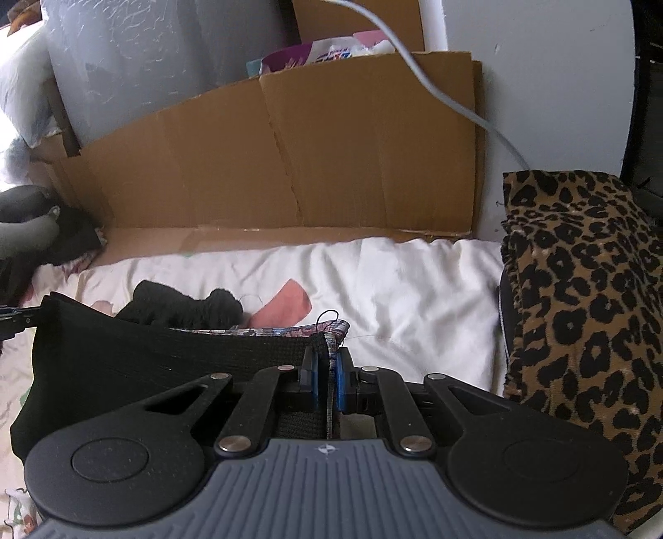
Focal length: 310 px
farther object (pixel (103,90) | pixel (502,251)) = pixel (103,90)
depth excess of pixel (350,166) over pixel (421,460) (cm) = 30.3
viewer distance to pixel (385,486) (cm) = 4.4
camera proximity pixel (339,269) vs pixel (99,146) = pixel (339,269)
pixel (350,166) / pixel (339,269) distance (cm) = 12.6
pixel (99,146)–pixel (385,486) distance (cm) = 72.6
